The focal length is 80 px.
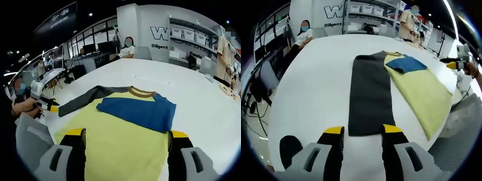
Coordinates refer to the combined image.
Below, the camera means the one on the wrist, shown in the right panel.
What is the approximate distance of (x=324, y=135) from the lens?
74 millimetres

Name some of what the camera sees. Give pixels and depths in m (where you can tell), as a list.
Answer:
- blue sleeve (406,64): 0.331 m
- seated person (303,34)
- dark grey sleeve (370,92): 0.193 m
- white table (312,87): 0.189 m

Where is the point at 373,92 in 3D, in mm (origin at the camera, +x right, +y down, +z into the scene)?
(24, 4, 194)

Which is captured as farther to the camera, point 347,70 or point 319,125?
point 347,70

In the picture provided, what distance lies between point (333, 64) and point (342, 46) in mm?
246

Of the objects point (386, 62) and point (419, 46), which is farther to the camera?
point (419, 46)

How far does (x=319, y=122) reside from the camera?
13.1 cm

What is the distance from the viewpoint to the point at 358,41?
56.0cm

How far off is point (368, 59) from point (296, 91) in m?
0.276

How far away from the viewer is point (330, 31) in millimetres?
1816

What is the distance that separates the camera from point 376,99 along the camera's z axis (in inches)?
7.15

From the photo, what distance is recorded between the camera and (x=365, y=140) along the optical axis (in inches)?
4.70

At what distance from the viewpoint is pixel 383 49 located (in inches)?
17.96

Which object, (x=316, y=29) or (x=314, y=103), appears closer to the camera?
(x=314, y=103)

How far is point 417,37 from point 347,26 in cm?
158.3

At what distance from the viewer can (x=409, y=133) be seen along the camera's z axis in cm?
12.9

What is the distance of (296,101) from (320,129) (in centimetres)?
10.5

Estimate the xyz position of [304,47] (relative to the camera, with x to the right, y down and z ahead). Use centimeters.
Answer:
(-47.9, -34.5, 45.2)
